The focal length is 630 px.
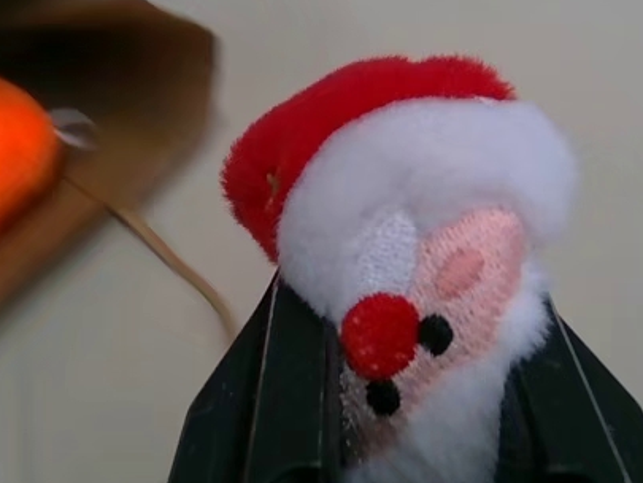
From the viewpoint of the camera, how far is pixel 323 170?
0.08 meters

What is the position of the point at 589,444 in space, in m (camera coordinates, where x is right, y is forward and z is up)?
(0.026, 0.060, -0.020)

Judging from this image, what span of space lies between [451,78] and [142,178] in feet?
0.51

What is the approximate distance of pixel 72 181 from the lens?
0.22m

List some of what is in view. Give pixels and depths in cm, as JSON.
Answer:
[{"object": "red-and-white Santa plush toy", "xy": [405, 234], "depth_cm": 7.1}]

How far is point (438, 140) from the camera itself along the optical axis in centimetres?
7.4

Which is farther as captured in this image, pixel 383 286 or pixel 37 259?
pixel 37 259

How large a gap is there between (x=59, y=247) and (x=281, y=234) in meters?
0.15

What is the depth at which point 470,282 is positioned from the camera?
0.228ft

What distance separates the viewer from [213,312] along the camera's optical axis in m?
0.18

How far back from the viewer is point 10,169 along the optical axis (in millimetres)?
205

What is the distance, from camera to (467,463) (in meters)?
0.07

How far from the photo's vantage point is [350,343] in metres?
0.07

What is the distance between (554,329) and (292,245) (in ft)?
0.11

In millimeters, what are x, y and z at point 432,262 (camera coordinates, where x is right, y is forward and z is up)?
(13, 70, -2)

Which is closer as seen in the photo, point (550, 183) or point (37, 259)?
point (550, 183)
